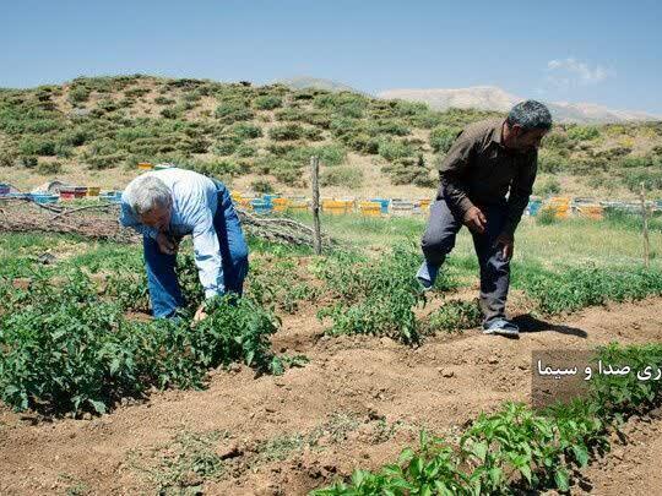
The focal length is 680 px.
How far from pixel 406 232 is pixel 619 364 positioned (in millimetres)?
8344

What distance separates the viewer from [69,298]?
202 inches

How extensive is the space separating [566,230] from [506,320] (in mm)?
8943

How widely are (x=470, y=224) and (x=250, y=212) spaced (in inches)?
232

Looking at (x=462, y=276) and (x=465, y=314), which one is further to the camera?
(x=462, y=276)

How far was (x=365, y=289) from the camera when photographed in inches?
257

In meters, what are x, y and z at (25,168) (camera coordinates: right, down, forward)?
(-10.86, -2.83, 24.04)

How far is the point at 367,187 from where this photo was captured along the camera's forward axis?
2163 centimetres

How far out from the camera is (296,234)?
10049 millimetres

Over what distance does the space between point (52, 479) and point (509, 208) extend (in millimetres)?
3523

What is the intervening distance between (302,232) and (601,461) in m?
6.93

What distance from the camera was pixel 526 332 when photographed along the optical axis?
5258 millimetres

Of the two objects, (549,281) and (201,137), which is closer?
(549,281)

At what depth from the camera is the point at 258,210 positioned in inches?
534

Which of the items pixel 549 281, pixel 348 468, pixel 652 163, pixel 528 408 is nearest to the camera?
pixel 348 468

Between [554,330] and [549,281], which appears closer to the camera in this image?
[554,330]

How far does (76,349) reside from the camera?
11.9ft

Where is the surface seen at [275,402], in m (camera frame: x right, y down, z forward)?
(-0.31, 0.86, 3.80)

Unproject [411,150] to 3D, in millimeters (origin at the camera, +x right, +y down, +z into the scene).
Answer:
(3113, -3806, 26463)

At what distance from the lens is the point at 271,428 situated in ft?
11.7

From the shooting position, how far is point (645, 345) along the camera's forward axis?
4688 mm

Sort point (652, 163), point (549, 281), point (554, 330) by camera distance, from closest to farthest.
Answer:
point (554, 330), point (549, 281), point (652, 163)

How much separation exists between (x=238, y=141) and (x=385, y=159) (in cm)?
622
